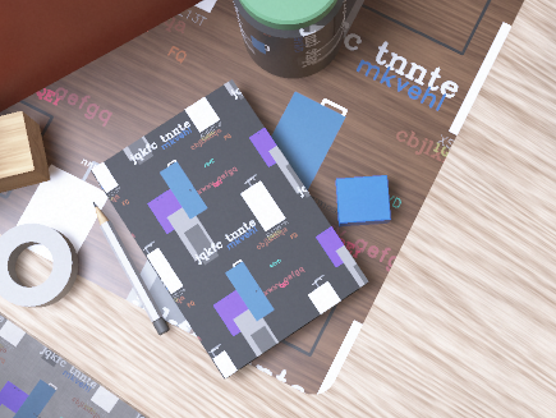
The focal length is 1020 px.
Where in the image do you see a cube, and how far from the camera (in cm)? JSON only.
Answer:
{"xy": [5, 152], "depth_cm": 70.9}

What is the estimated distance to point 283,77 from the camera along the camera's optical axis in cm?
74.5

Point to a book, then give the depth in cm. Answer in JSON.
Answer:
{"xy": [229, 228], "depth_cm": 71.6}

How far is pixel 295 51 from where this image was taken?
2.228ft

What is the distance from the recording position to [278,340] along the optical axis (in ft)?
2.309

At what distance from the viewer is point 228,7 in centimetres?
76.2

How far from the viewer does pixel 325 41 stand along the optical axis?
0.683m

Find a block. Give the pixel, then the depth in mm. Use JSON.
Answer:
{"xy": [363, 201], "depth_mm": 716}

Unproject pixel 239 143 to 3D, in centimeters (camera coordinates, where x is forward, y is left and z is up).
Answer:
(72.4, 2.7, 4.6)

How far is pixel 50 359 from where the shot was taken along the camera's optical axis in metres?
1.559

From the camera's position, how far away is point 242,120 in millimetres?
726

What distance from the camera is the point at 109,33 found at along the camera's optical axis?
72.9cm
